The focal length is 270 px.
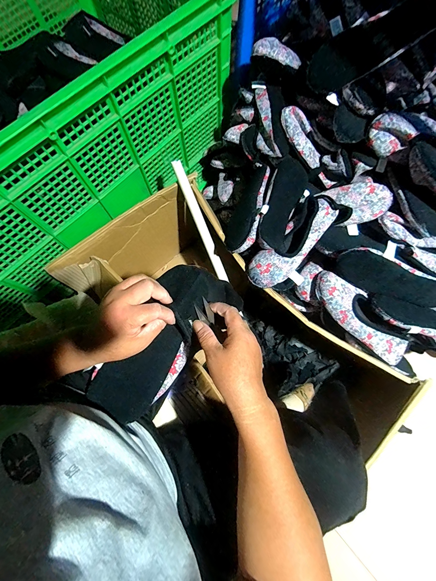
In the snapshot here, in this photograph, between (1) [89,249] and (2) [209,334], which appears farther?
(1) [89,249]

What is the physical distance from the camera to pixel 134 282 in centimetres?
33.1

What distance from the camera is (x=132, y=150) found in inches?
26.08

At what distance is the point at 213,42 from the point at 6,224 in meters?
0.63

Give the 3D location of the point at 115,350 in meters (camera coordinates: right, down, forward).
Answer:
(-0.125, 0.073, 0.324)

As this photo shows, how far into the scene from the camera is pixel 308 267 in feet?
2.18

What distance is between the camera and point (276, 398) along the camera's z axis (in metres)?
0.75

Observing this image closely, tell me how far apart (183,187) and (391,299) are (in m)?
0.57

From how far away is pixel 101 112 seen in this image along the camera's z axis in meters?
0.54

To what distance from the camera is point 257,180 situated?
0.67 meters

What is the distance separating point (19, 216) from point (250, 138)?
0.58 metres

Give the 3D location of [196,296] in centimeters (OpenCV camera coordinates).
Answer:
(-3.0, 0.8, 37.0)

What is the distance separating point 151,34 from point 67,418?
0.67m

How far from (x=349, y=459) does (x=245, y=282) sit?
2.012 ft

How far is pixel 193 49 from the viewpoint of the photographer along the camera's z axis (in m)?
0.61

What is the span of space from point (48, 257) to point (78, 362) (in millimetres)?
457

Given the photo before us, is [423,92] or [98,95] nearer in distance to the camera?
[98,95]

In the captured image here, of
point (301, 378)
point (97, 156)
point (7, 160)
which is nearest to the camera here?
point (7, 160)

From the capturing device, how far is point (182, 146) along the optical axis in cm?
79.5

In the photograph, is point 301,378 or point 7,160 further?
point 301,378

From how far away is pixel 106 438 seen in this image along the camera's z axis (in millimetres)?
303

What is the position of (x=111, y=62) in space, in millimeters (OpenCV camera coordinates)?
(-193, -414, 482)

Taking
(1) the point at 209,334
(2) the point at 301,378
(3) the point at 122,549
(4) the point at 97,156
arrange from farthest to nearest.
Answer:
(2) the point at 301,378 → (4) the point at 97,156 → (1) the point at 209,334 → (3) the point at 122,549
